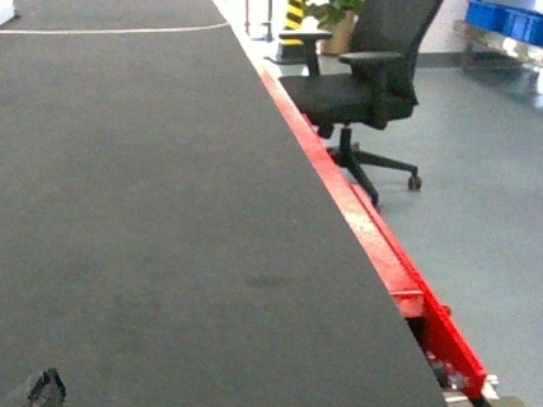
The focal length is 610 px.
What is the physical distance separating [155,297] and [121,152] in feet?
1.165

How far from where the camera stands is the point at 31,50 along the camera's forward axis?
51.49 inches

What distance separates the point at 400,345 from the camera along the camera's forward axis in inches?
17.96

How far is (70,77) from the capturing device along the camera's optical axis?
3.661 ft

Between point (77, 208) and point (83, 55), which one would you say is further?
point (83, 55)

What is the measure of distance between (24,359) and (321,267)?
0.264 m

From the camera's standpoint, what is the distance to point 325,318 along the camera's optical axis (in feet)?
1.587

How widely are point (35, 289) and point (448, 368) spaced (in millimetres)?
343

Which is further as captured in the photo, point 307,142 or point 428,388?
point 307,142

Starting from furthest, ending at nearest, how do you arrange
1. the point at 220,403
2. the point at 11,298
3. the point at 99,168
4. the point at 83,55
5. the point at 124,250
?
1. the point at 83,55
2. the point at 99,168
3. the point at 124,250
4. the point at 11,298
5. the point at 220,403

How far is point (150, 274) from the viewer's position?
53.5cm

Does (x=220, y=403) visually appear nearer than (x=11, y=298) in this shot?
Yes

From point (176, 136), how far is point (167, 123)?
0.204 ft

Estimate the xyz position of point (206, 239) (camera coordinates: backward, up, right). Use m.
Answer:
(-0.596, -0.037, -0.064)

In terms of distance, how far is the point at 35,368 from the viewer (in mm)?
417

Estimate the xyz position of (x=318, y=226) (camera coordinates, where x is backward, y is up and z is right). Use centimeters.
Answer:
(-63.0, -2.5, 4.7)

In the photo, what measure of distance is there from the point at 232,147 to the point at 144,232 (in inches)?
10.19

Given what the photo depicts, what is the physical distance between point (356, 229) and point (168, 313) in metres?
0.233

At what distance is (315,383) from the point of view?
0.417 m

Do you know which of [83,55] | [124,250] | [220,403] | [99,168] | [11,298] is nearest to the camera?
[220,403]

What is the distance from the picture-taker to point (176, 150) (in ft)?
2.676

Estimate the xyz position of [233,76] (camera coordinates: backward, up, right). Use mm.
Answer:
(-1151, 233, -72)

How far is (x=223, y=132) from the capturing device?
0.889m
